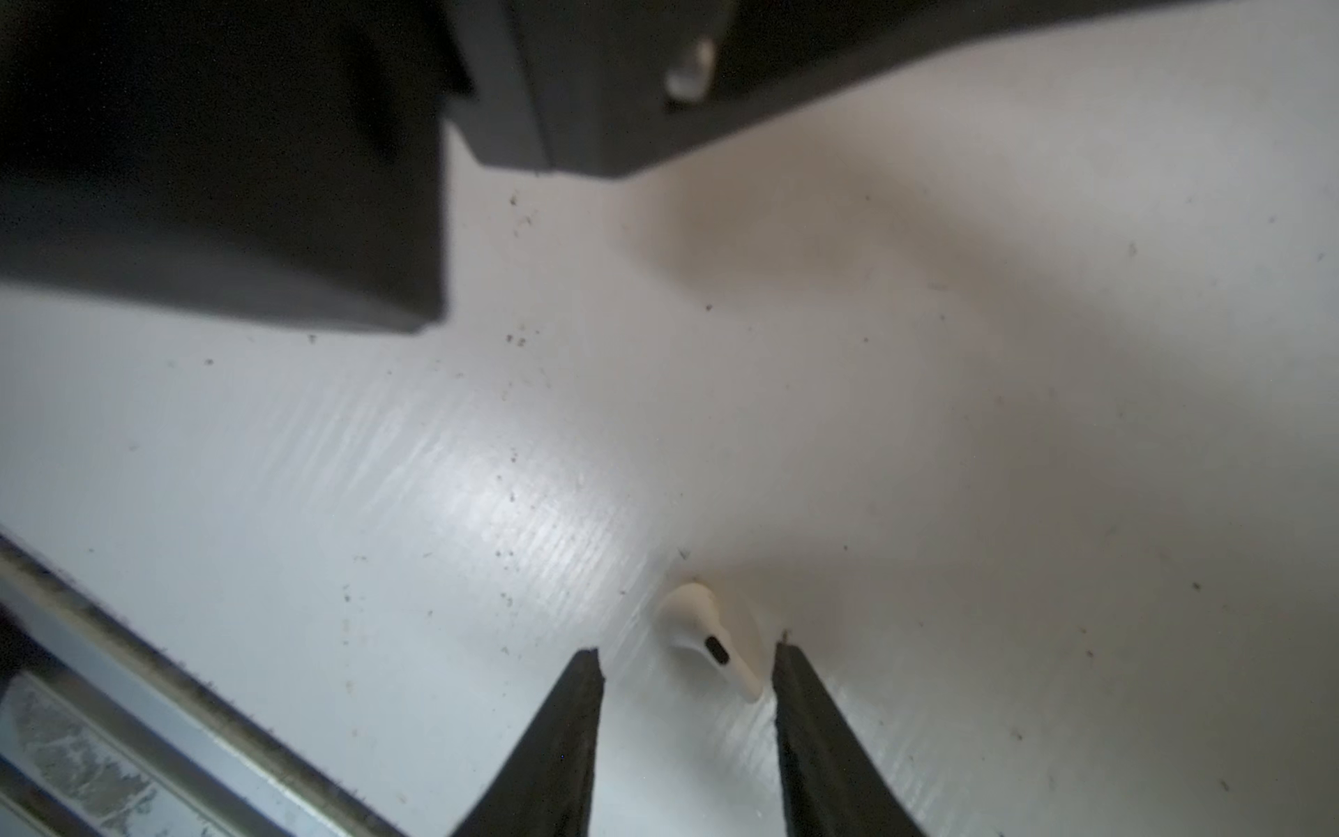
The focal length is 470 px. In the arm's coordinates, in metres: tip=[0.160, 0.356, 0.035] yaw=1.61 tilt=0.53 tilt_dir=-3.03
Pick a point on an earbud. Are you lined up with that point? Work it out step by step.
Earbud: pixel (690, 608)
Where the gripper would land: (686, 632)
Gap right in the image ≈ 0.001 m
Gap up in the image ≈ 0.006 m
Image right, in the arm's axes = (cos(yaw), sin(yaw)) = (cos(1.61), sin(1.61)) = (-0.039, 0.999)
Image up, in the arm's axes = (-sin(yaw), cos(yaw)) = (-0.999, -0.039)
Move = gap right × image right + gap up × image up = 0.001 × (-0.039, 0.999) + 0.006 × (-0.999, -0.039) = (-0.006, 0.001) m
New position = tip + move = (0.160, 0.356) + (-0.006, 0.001) = (0.154, 0.357) m
Distance to move = √((-0.006)² + 0.001²) = 0.006 m
Lined up (within 0.02 m)? 0.006 < 0.02, so yes
